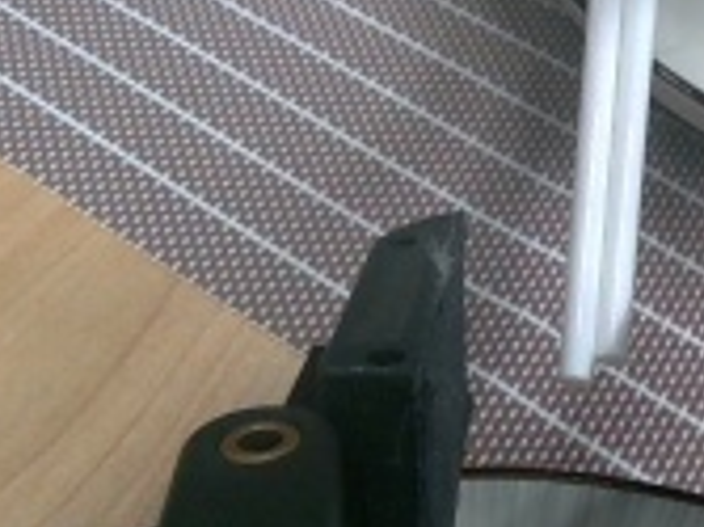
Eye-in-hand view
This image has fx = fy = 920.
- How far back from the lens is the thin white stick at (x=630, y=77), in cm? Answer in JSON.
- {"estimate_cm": 10.7}
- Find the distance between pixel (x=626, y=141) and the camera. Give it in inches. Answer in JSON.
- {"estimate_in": 4.2}
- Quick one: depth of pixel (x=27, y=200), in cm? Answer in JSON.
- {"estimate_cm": 16.8}
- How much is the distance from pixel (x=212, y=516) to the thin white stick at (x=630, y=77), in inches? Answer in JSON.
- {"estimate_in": 2.8}
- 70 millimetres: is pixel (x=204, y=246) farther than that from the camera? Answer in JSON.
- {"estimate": true}
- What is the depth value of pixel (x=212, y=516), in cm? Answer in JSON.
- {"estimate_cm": 6.5}
